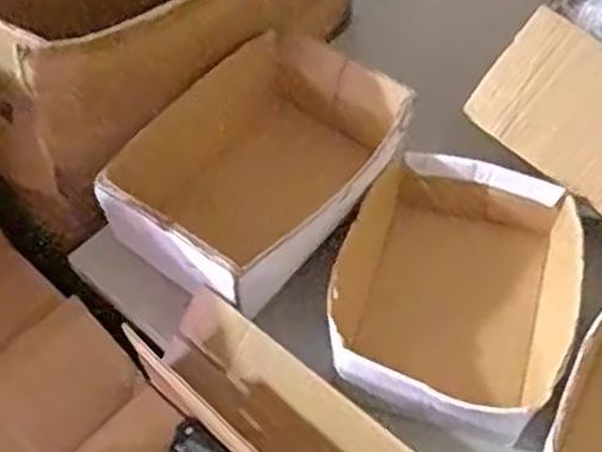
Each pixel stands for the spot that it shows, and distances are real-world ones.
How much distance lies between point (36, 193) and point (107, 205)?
0.482 feet

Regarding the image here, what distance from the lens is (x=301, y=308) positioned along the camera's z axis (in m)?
0.747

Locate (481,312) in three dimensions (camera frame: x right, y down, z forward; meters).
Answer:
(0.163, 0.079, 0.728)

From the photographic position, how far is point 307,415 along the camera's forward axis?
65.7cm

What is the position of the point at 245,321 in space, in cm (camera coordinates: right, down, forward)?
(-4.7, 8.1, 67.2)

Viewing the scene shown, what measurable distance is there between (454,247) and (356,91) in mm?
190

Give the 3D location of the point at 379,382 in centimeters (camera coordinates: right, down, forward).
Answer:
(6.2, 12.5, 63.5)

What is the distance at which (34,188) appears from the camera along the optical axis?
0.809 m

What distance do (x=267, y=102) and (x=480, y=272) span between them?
269mm

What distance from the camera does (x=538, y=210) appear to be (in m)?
0.758

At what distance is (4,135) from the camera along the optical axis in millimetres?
771

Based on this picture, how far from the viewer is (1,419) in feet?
2.290

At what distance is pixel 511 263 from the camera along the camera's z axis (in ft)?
2.444

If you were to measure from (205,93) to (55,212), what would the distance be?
0.207 m

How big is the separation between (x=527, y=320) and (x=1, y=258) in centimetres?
52.2

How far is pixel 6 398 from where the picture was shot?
2.297 ft

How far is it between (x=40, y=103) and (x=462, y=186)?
0.396 m

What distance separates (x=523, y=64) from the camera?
2.517ft
